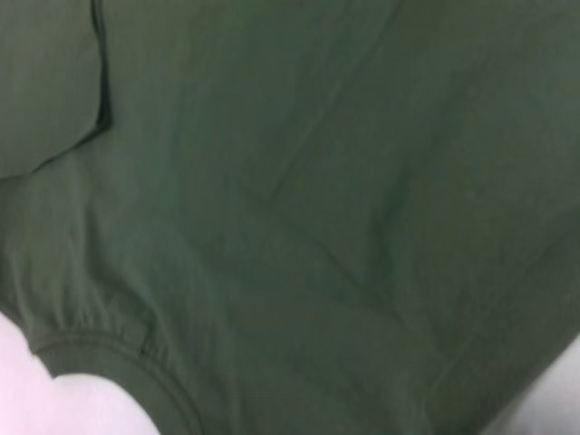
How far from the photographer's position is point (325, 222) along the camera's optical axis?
24.4cm

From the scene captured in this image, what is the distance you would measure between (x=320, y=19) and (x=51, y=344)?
0.26 m

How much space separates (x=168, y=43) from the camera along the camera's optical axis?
322 mm

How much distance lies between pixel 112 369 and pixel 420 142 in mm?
222

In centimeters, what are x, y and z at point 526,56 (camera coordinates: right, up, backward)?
(8.2, 5.8, -19.8)

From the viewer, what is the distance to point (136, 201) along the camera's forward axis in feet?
1.07

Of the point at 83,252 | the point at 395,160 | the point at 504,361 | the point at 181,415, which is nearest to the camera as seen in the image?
the point at 504,361

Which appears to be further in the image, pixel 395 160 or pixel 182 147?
pixel 182 147

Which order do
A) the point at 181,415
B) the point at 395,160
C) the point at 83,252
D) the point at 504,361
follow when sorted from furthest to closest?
the point at 83,252 → the point at 181,415 → the point at 395,160 → the point at 504,361

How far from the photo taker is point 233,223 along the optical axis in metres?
0.28

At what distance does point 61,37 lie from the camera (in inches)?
15.42

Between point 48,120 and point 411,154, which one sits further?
point 48,120

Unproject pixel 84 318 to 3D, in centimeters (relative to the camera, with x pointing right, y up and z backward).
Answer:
(-13.0, -6.1, -34.1)

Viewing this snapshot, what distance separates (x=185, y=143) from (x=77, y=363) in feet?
0.51

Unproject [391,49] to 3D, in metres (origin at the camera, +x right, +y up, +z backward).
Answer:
(0.040, 0.071, -0.231)

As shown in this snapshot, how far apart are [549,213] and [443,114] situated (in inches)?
2.16

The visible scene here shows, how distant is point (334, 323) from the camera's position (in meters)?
0.24

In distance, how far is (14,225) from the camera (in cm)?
40.8

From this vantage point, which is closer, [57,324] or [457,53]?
[457,53]

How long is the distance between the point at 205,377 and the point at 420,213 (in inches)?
5.51

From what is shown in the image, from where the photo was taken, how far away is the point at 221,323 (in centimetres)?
27.6

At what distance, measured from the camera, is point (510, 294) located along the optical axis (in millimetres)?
195

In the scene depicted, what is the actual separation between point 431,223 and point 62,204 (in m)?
0.26
